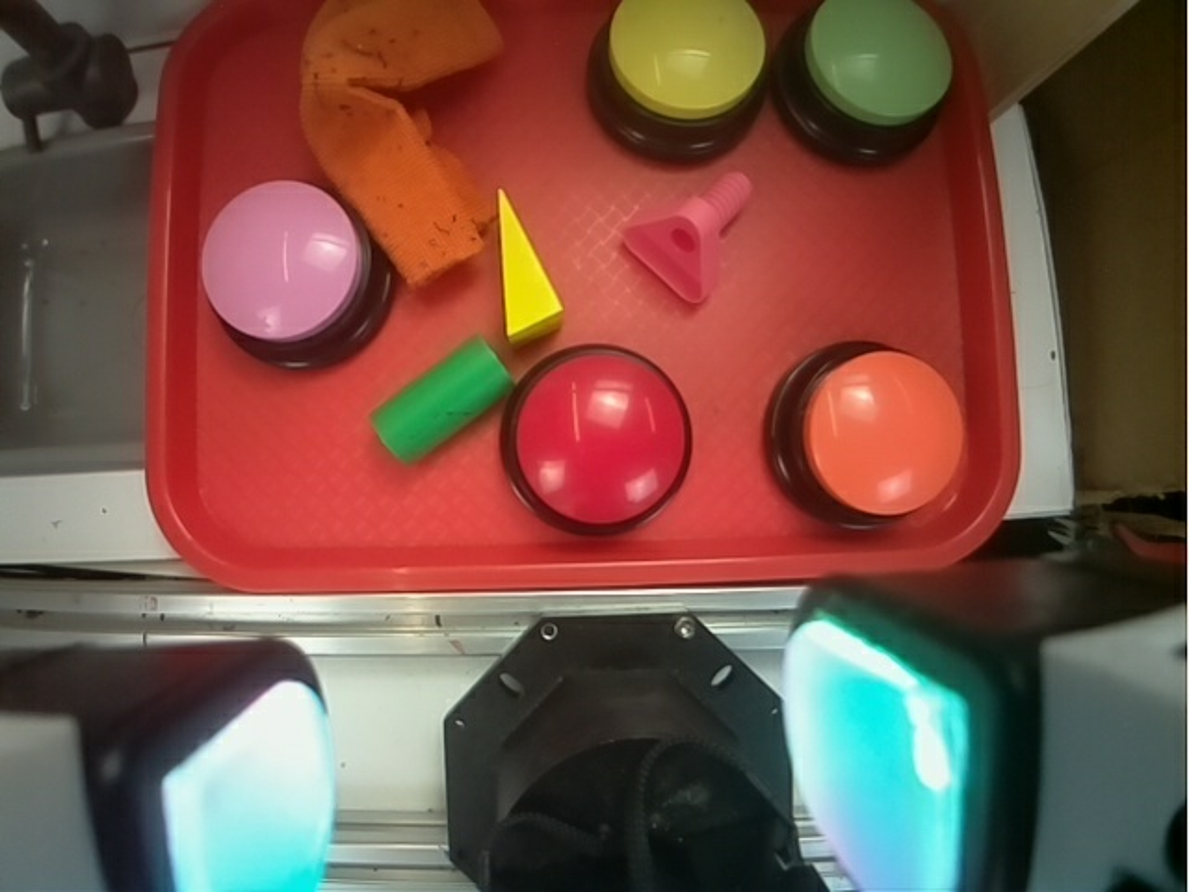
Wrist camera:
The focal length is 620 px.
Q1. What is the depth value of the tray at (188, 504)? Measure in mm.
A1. Roughly 279 mm from the viewpoint.

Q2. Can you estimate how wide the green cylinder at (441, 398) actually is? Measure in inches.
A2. Roughly 1.1 in.

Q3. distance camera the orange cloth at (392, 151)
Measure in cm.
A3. 25.6 cm, roughly.

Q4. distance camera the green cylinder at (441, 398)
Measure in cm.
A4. Estimated at 26.2 cm.

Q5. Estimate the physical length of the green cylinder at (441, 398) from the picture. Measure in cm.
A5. 6.1 cm.

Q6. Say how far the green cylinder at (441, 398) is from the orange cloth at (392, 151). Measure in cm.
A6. Close to 10.7 cm.

